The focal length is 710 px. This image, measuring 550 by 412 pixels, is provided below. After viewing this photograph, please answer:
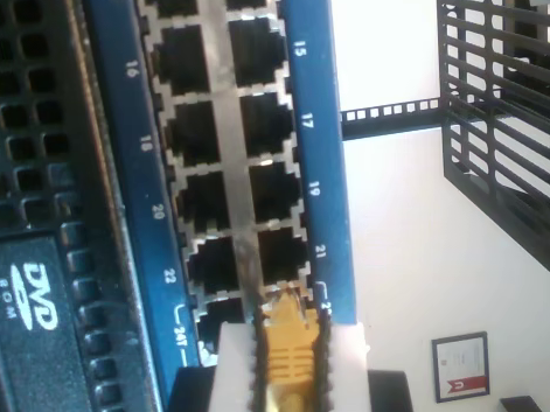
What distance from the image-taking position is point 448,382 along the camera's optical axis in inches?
122.40

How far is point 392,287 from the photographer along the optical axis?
9.892ft

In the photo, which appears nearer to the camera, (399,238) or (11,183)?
(11,183)

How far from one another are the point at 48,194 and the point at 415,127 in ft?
2.536

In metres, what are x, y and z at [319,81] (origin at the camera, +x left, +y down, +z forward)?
(-0.009, -0.024, 0.137)

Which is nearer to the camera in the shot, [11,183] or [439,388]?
[11,183]

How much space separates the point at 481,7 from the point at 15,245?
39.2 centimetres

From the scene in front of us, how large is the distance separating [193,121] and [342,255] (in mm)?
42

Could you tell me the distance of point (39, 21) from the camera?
0.118 metres

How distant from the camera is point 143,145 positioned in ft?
0.448

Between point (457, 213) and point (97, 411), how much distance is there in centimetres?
288.0

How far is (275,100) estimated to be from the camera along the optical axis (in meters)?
0.137

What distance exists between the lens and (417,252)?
2971 millimetres

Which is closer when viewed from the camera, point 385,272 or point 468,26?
point 468,26

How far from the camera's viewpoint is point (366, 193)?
2.914m

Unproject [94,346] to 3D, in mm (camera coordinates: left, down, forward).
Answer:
(34, 27, 139)

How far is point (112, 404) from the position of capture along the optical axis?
143 mm

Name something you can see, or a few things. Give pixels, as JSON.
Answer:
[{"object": "cable", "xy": [291, 360]}]
